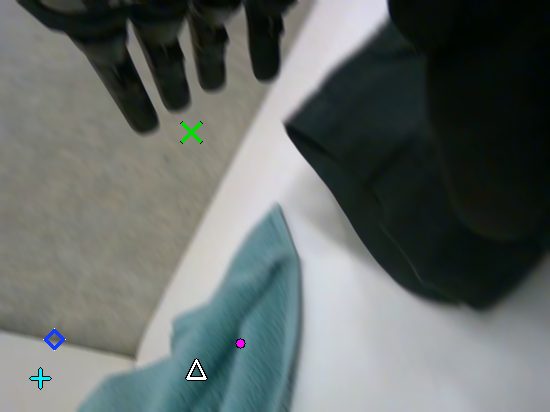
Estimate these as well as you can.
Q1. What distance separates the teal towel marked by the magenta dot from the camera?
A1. Around 22.3 centimeters.

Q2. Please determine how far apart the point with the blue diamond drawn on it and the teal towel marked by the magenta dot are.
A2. Around 51.3 centimeters.

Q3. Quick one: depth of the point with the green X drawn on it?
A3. Around 55.5 centimeters.

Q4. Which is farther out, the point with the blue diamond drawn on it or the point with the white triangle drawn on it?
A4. The point with the blue diamond drawn on it.

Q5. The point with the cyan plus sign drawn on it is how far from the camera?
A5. Around 48.2 centimeters.

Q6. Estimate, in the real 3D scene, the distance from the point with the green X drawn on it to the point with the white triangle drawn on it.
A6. Around 41.1 centimeters.

